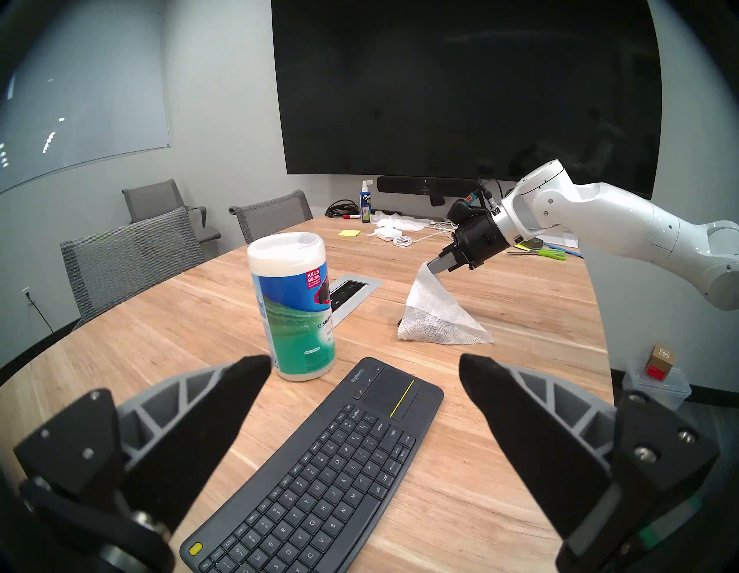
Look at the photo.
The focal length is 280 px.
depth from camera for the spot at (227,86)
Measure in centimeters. 163.6
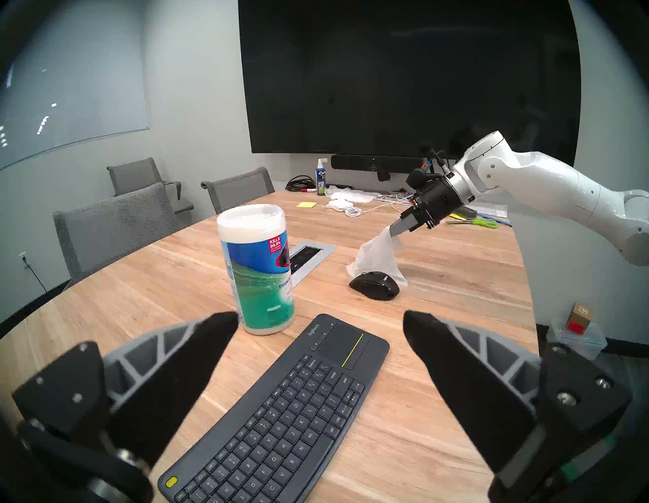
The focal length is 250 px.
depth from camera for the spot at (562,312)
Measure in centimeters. 112.1
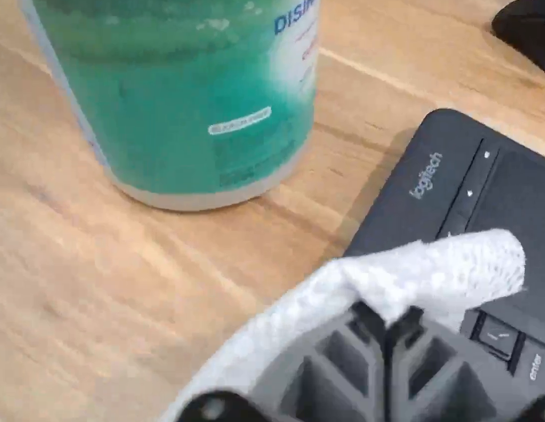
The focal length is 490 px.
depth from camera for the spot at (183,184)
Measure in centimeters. 20.7
